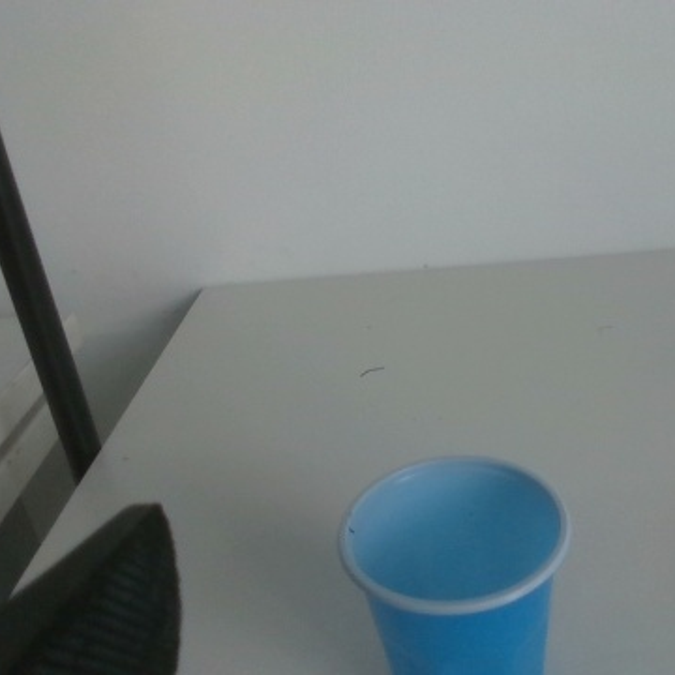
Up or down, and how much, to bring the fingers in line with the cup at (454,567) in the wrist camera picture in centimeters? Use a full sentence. The up/down offset of the cup at (454,567) from the tool axis, in the tool frame, is 12.9 cm down.
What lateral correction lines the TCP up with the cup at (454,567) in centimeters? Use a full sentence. Measured left/right from the fingertips, the cup at (454,567) sits 1.2 cm right.
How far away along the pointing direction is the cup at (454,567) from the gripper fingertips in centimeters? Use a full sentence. Looking down the gripper's axis, the fingertips are behind the cup at (454,567) by 17.6 cm.
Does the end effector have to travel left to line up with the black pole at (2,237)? Yes
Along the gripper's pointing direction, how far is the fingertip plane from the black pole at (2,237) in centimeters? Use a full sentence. For the fingertips to be even with the black pole at (2,237), the arm must advance 34.1 cm.
